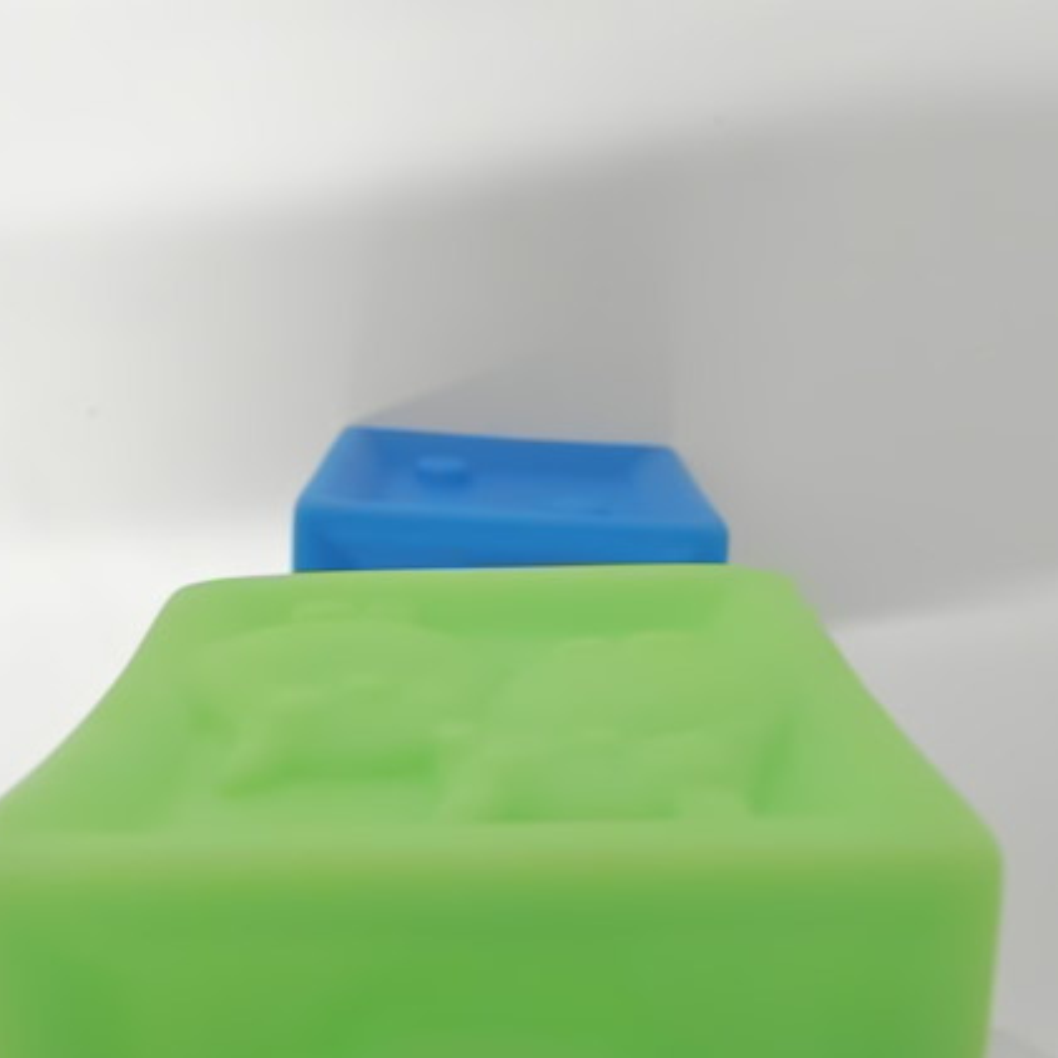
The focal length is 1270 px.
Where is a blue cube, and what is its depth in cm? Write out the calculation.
Position in the image: (400, 501)
Opposite edges: (300, 498), (704, 498)
Span in the image = 704 − 300 = 404 px
Actual span ≈ 5.6 cm
Distance from the camera = focal length × actual span ÷ span in the image = 1270 × 5.6 ÷ 404 = 17.6 cm
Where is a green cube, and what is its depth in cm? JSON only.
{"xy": [483, 885], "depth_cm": 7.0}
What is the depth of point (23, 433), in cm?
20.4
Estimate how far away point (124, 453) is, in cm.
20.4
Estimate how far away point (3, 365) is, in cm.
20.1
